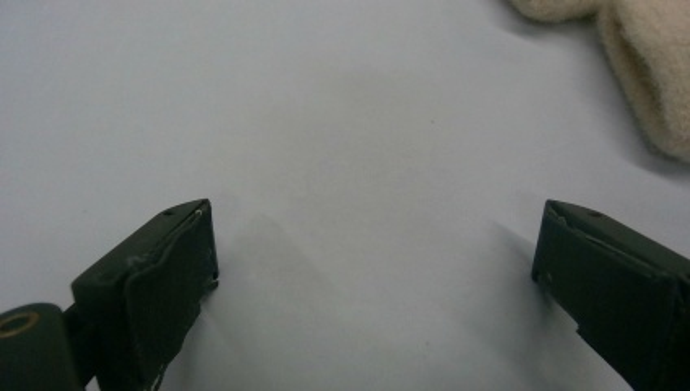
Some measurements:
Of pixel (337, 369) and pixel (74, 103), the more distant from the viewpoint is pixel (74, 103).
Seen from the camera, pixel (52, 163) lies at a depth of 5 in.
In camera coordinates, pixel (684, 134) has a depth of 4 in.
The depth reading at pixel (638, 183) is 4 in.
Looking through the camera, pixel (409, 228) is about 4 in away.
